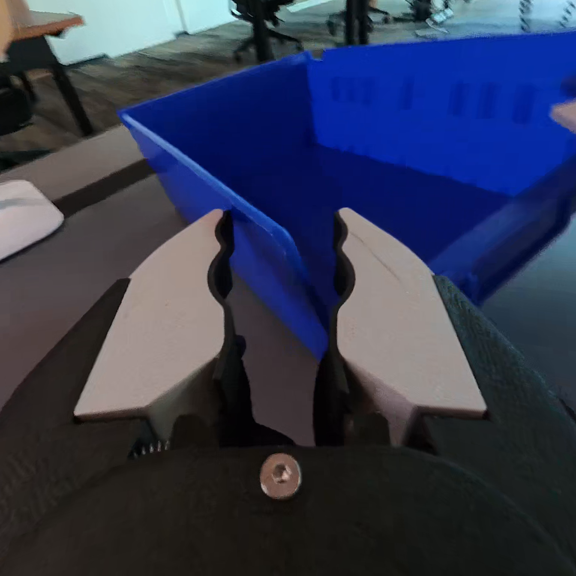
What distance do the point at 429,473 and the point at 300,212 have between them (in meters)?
0.266

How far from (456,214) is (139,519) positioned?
0.849 ft

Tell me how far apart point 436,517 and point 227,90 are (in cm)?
34.9

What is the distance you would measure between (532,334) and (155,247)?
0.291m

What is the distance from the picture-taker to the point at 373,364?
0.238 feet

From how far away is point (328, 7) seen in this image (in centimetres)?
422.0

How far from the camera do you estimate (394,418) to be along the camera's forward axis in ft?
0.224

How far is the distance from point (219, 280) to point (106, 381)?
0.036 m

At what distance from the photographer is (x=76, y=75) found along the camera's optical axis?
10.987 feet

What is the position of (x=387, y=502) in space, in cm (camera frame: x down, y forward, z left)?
(2.8, 5.2, -1.3)

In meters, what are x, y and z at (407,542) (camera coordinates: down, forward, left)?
(0.031, 0.049, -0.015)

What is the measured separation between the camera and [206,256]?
0.099 m

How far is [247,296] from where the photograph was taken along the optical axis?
26.0cm

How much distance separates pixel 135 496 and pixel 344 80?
36.3 cm

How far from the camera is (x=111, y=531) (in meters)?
0.049

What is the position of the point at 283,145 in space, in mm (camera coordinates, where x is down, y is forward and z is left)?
(-166, 373, 6)

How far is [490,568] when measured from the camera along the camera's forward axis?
0.154 ft

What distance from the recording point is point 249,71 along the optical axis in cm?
31.2
